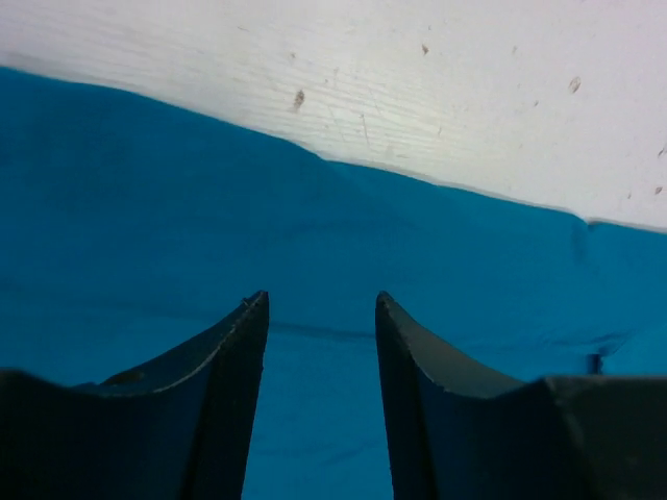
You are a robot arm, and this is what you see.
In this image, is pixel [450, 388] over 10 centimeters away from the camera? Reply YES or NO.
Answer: NO.
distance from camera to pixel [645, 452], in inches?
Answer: 1.2 inches.
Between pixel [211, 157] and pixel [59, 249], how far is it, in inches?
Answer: 3.4 inches.
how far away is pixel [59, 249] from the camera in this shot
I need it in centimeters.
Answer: 19.6 centimeters.
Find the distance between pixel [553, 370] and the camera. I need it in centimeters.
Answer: 30.7 centimeters.
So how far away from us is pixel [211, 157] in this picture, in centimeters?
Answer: 19.9 centimeters.
